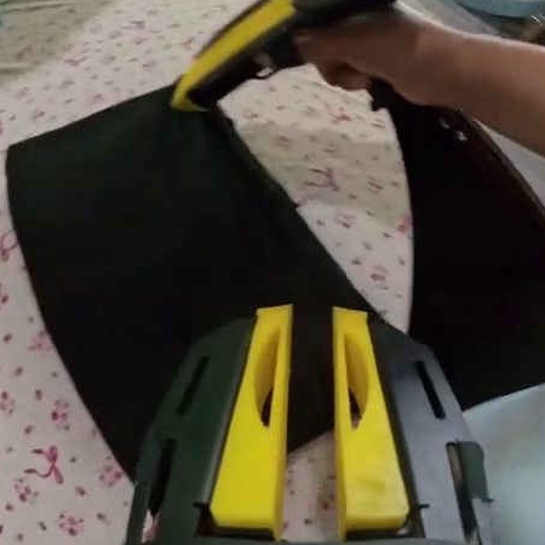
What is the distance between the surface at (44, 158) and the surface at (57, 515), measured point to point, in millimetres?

~279 mm

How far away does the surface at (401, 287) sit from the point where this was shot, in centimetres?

~26.7 cm

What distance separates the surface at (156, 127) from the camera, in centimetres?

~27.9 cm

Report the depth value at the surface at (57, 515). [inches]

~6.6 in

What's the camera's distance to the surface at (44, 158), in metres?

~0.257 m

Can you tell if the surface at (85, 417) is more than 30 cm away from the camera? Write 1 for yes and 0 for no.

0

